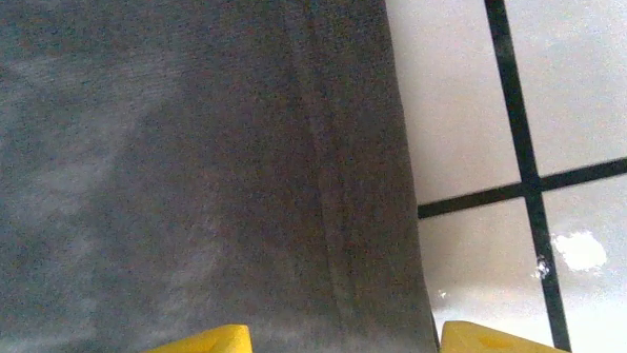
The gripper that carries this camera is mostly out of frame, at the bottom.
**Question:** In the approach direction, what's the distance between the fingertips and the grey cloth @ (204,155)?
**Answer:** 3.1 centimeters

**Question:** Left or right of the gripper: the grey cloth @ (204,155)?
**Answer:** Left

